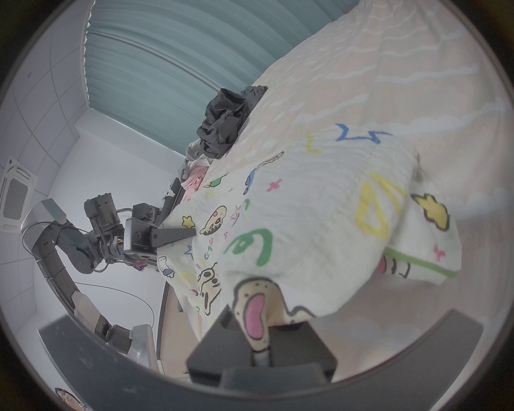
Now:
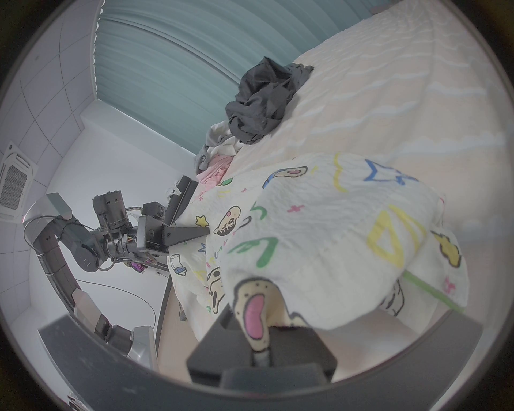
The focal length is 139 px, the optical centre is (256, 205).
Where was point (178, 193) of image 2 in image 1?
[172, 194]
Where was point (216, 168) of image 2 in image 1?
[195, 177]
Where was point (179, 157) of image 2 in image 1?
[171, 160]
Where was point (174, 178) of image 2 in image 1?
[167, 180]
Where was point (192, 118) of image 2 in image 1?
[180, 123]
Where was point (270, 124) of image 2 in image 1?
[224, 147]
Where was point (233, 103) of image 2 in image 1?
[200, 130]
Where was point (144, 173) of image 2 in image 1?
[138, 177]
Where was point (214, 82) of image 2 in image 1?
[198, 90]
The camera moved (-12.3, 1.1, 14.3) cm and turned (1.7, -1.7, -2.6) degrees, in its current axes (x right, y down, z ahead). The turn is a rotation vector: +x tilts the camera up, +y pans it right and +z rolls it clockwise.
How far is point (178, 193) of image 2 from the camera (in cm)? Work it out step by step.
Match in image 1: (172, 194)
Lens distortion: too large to triangulate
Estimated depth ≈ 211.8 cm
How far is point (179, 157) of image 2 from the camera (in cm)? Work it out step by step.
Match in image 1: (171, 160)
Lens distortion: too large to triangulate
Estimated depth ≈ 218.0 cm
